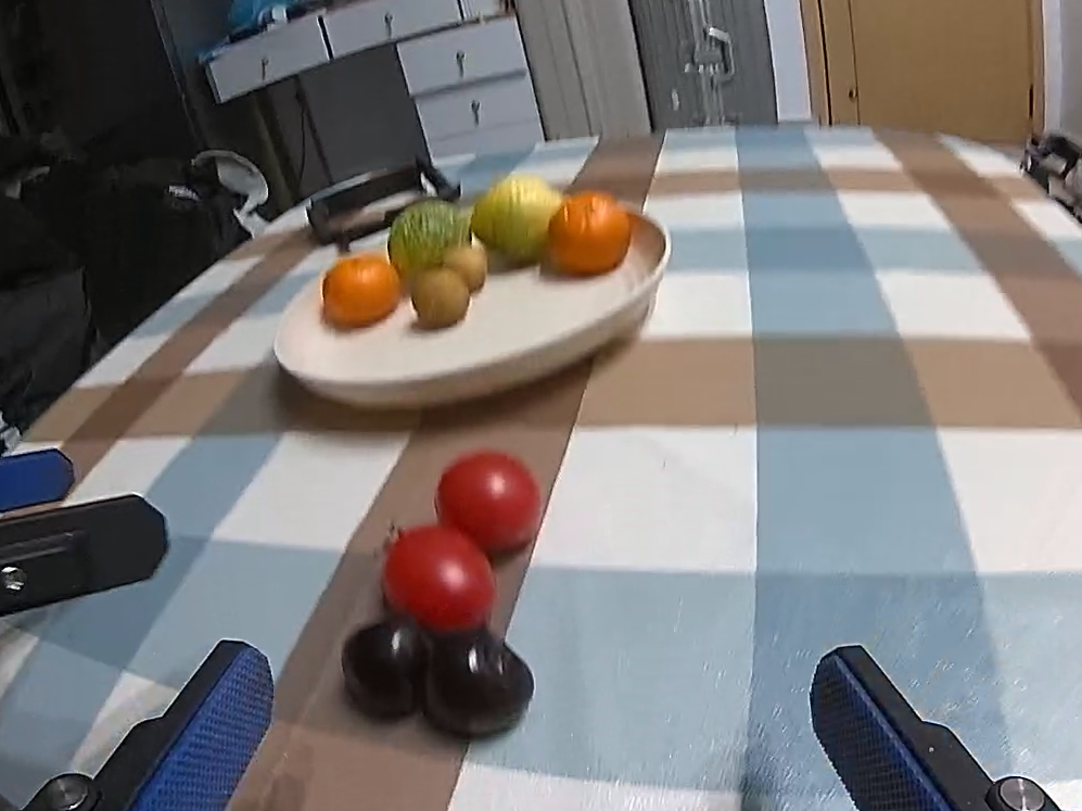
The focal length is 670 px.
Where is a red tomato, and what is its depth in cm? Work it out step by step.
Location: (487, 496)
Edges: (448, 468), (536, 529)
Size in pixels = √((536 − 448)² + (529 − 468)²) = 107 px
Actual size ≈ 3.3 cm
Depth = focal length × actual size ÷ size in pixels = 670 × 3.3 ÷ 107 = 20.7 cm
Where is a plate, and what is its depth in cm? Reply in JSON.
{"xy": [530, 300], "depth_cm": 33.9}
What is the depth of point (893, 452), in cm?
20.7
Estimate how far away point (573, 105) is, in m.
1.88
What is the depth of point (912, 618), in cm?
15.7
